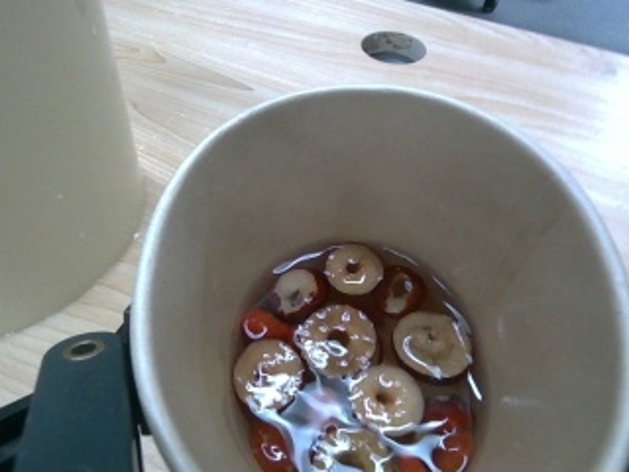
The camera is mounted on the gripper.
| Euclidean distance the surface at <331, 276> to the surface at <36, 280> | 11 cm. |
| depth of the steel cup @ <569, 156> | Not in frame. |
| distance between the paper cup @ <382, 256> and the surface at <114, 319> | 11 cm. |
